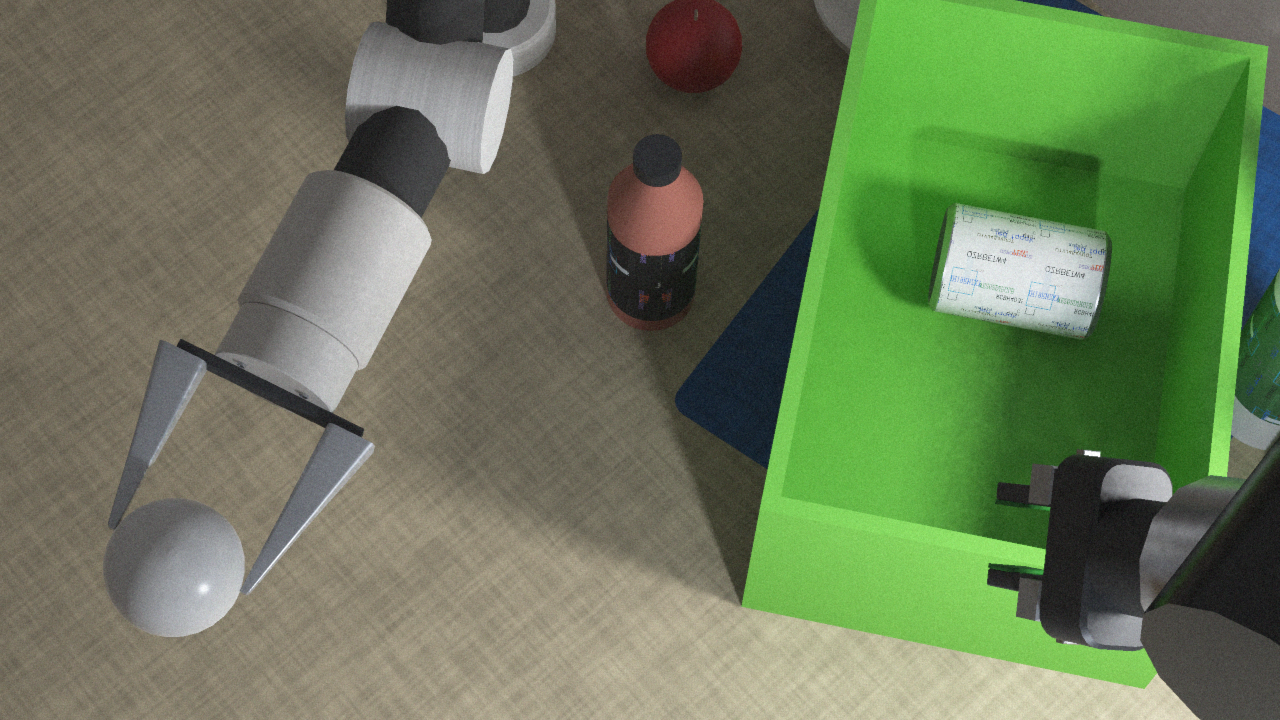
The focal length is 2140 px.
In camera coordinates, the can at (1020, 271) has a depth of 140 cm.
The scene depth at the ball at (173, 567) is 99 cm.
From where the picture was taken, pixel (1271, 96) is about 208 cm away.
